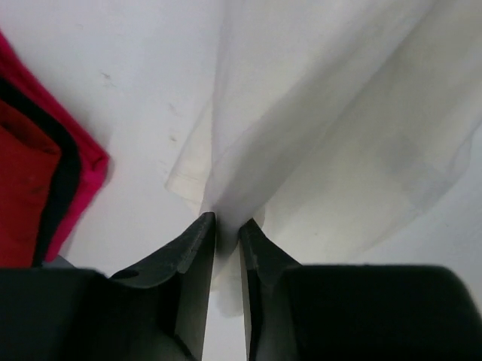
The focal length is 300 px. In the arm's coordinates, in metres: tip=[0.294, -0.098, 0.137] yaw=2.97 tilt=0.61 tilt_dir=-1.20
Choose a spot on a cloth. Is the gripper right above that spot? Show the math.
Cloth: pixel (28, 153)
Going straight down, the gripper lands at: (230, 214)
Offset right in the picture ~ -0.196 m
Offset up in the picture ~ 0.006 m
Picture right, in the arm's axes = (cos(yaw), sin(yaw)) = (cos(2.97), sin(2.97)) = (-0.985, 0.171)
Picture up, in the arm's axes = (-sin(yaw), cos(yaw)) = (-0.171, -0.985)
Move = offset right * picture right + offset up * picture up = -0.196 * (-0.985, 0.171) + 0.006 * (-0.171, -0.985) = (0.192, -0.039) m
Goal = tip + move = (0.294, -0.098) + (0.192, -0.039) = (0.486, -0.137) m
Distance to move = sqrt(0.192**2 + (-0.039)**2) = 0.196 m
Lined up (within 0.02 m)? 0.196 >= 0.02, so no
